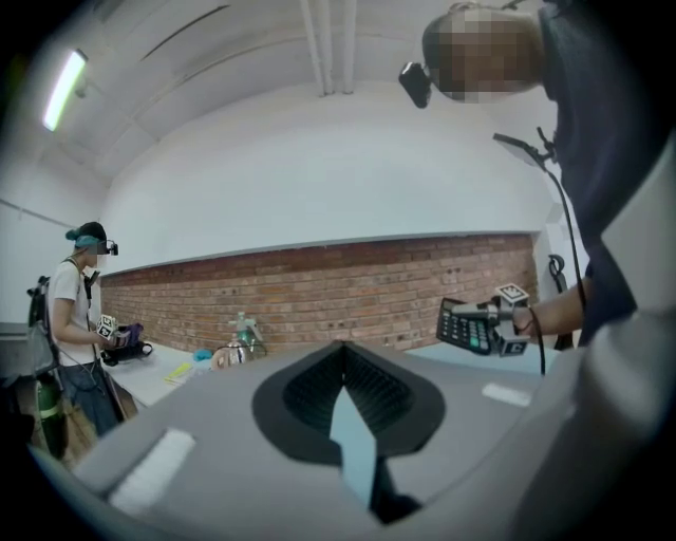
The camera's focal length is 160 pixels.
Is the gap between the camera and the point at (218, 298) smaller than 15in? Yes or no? no
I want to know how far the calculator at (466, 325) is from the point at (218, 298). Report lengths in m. About 1.228m.
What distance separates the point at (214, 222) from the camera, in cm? Depth: 81.1cm.
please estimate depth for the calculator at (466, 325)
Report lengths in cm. Its depth is about 30.3cm.
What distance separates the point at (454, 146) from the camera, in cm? About 86.5cm from the camera.
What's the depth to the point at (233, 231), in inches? Close to 31.5in.
